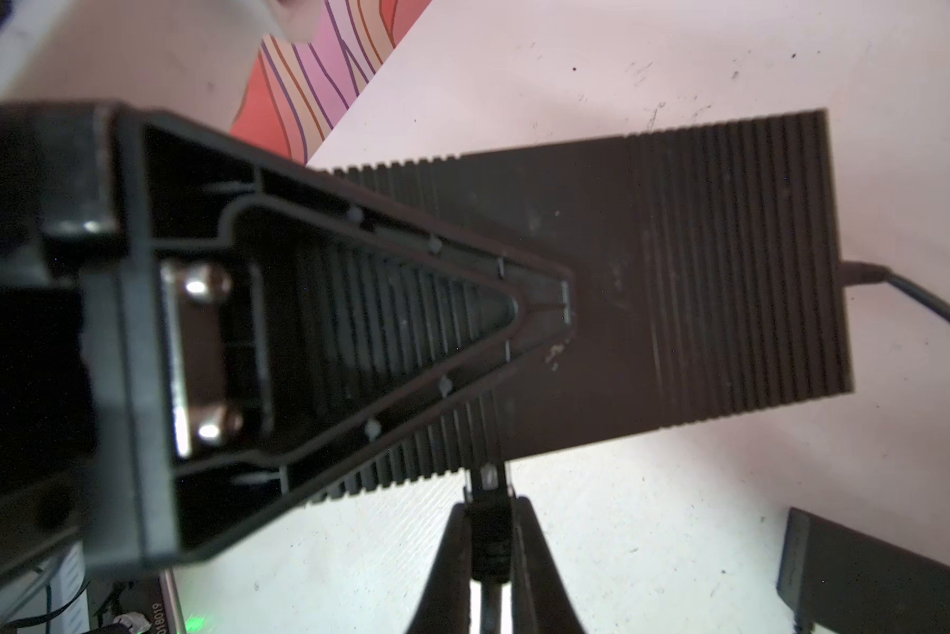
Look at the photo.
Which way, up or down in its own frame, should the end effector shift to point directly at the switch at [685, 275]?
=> up
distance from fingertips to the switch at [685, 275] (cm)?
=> about 7.6 centimetres
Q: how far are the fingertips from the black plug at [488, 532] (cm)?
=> about 0.6 centimetres
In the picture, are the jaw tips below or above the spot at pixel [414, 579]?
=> above
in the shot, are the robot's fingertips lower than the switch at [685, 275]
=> yes
